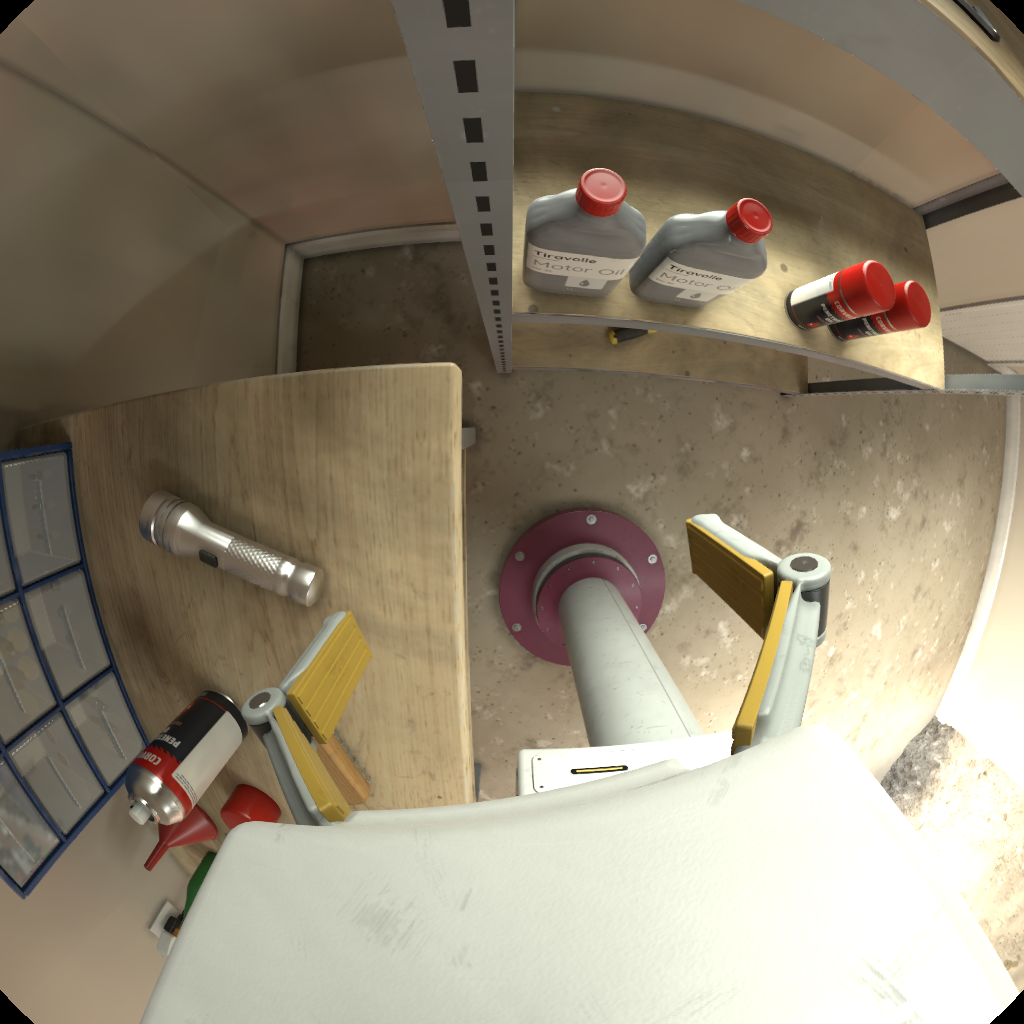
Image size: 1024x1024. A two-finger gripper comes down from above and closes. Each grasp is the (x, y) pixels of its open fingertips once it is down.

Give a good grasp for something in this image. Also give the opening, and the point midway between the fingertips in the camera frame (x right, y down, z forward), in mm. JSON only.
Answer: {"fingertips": [[229, 575], [232, 505]], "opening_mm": 60, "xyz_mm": [-221, 23, 280]}

